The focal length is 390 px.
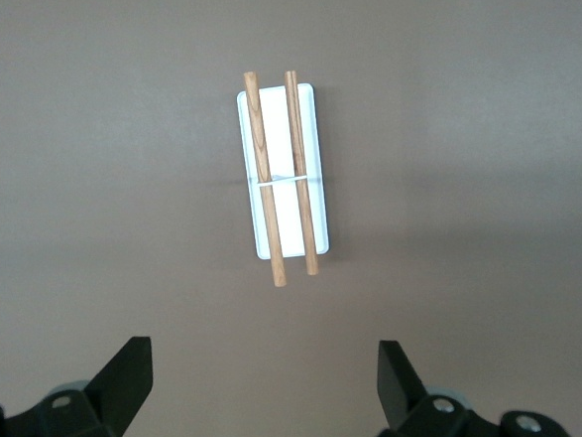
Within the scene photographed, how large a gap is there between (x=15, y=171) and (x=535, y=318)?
81.2cm

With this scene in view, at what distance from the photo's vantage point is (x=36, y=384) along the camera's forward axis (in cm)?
62.7

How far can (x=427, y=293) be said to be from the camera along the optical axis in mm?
577

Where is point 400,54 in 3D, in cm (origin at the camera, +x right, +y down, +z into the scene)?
(14.9, -22.4, 52.1)

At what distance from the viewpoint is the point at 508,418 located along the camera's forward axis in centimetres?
10.0

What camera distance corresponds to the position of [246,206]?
565 mm

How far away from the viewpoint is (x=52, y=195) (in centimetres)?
57.2

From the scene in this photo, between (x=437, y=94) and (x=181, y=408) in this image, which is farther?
(x=181, y=408)

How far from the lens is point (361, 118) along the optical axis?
538 millimetres

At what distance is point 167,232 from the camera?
0.576 m

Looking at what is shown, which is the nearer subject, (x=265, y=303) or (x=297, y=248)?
(x=297, y=248)

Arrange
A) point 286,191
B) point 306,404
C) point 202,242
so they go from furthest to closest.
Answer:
point 306,404 → point 202,242 → point 286,191

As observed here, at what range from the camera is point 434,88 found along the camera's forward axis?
527mm

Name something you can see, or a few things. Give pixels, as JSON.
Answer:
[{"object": "rack", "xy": [281, 173]}]

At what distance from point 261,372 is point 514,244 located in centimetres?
43.0

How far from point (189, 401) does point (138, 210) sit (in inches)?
12.66

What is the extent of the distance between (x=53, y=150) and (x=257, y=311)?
387mm

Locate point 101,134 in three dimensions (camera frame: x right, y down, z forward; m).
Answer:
(-0.275, -0.122, 0.554)
